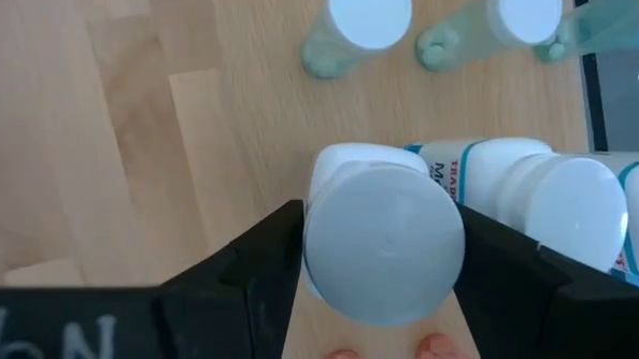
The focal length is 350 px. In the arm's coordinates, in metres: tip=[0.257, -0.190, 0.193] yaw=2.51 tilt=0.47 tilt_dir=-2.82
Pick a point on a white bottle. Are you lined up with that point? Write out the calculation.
White bottle: at (383, 254)
Going straight down, the gripper lands at: (368, 224)
Gap right in the picture ≈ -0.007 m (measured parallel to the ground, though from here the point appears right of the landing spot)
Gap up in the picture ≈ -0.003 m
Picture right, in the arm's axes = (cos(yaw), sin(yaw)) = (cos(2.51), sin(2.51)) = (-0.807, 0.590)
Picture up, in the arm's axes = (-sin(yaw), cos(yaw)) = (-0.590, -0.807)
Move = gap right × picture right + gap up × picture up = -0.007 × (-0.807, 0.590) + (-0.003) × (-0.590, -0.807) = (0.007, -0.002) m
New position = tip + move = (0.257, -0.190) + (0.007, -0.002) = (0.264, -0.192) m
Distance to move = √(0.007² + (-0.002)²) = 0.007 m
Lined up (within 0.02 m)? 0.007 < 0.02, so yes
